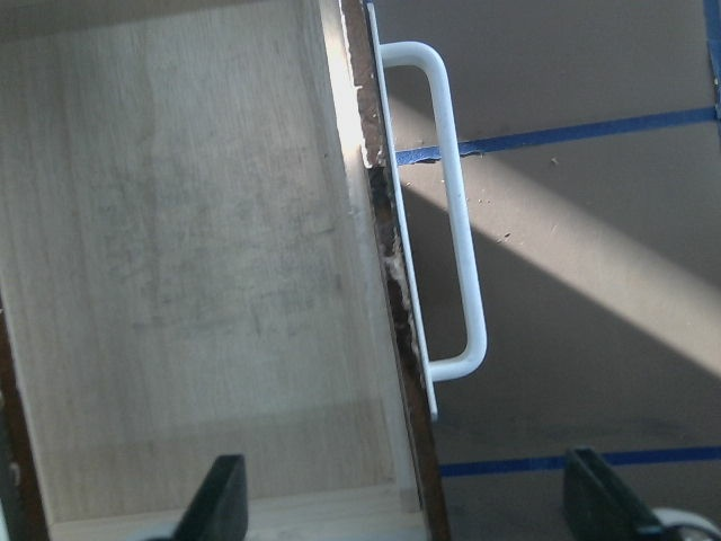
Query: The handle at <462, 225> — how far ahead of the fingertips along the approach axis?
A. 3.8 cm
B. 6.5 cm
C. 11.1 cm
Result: C
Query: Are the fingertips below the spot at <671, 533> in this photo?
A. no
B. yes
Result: A
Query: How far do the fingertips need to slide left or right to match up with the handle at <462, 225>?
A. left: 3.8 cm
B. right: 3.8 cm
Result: B
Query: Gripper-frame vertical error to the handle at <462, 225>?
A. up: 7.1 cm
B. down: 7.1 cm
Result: A
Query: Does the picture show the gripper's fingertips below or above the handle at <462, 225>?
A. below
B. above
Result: A
